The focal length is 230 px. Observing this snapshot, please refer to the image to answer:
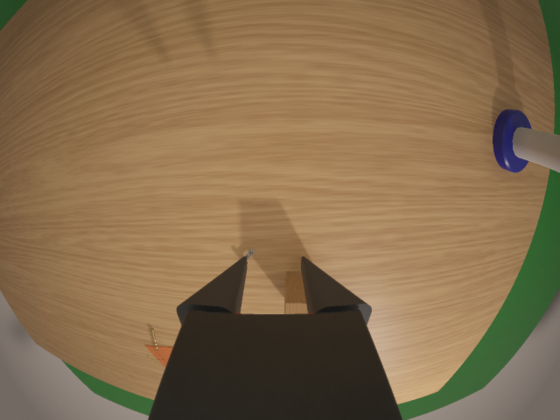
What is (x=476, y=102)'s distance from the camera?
195mm

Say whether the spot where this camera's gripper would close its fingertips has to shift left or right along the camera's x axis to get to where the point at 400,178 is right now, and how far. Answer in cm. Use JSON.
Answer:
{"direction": "right", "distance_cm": 14.0}

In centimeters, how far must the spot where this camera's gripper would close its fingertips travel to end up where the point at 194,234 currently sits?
13.8

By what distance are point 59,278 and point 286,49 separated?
0.58m

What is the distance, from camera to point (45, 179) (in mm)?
241

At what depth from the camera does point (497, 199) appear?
0.24 m

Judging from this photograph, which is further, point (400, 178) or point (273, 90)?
point (400, 178)

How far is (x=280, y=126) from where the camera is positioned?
0.722ft

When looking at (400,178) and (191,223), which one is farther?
(191,223)

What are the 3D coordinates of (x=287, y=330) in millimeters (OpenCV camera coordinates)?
(3, 51, 89)

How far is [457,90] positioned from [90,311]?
0.73 m

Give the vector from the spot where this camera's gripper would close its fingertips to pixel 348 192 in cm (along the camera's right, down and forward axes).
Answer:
(7.9, -5.7, 7.4)

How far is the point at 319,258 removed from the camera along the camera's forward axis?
274 mm

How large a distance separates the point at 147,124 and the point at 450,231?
0.40m

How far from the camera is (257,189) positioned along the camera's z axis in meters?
0.24

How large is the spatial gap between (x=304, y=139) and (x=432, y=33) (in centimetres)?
20.7

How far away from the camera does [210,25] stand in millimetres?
180

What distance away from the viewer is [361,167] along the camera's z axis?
0.23 meters

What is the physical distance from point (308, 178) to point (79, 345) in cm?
78.5

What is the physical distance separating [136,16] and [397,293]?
1.665 ft

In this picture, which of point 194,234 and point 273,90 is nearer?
point 273,90

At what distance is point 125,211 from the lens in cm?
25.7

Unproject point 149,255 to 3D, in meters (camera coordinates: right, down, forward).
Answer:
(-0.179, 0.062, 0.280)

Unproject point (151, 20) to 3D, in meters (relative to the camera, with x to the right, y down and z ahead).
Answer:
(-0.145, -0.215, 0.172)
